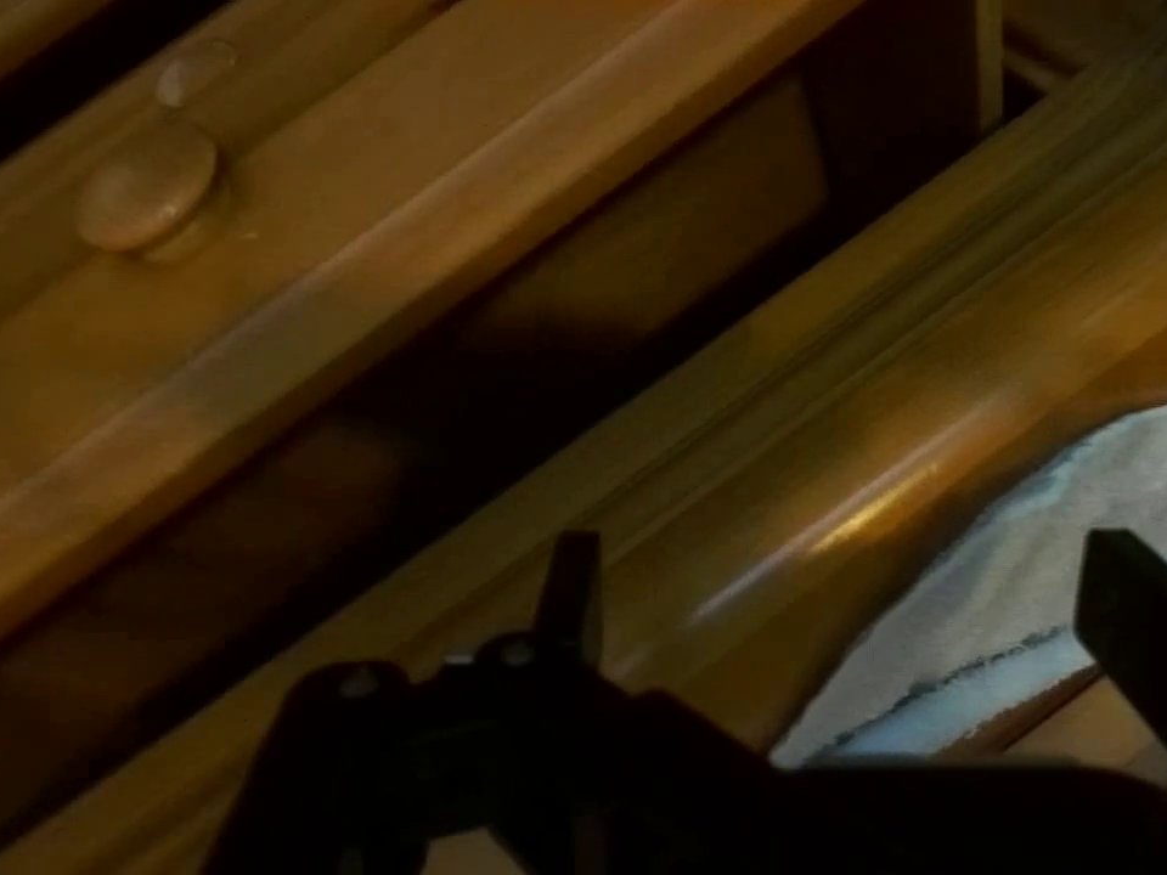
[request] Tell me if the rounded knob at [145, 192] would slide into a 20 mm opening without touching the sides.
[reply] no
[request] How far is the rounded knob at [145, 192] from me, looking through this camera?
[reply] ~242 mm
